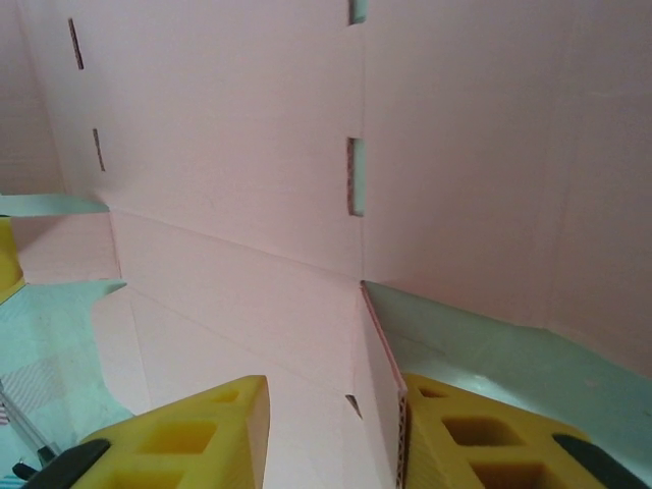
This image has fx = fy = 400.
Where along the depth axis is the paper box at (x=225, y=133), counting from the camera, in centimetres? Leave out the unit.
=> 13
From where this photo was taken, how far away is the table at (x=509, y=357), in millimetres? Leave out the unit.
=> 90
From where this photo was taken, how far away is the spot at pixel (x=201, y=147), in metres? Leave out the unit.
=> 0.14
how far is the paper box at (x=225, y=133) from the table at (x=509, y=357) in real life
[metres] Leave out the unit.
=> 0.10
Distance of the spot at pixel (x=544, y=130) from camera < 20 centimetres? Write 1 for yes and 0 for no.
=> 1
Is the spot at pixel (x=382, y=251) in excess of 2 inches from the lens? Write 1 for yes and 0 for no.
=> 1
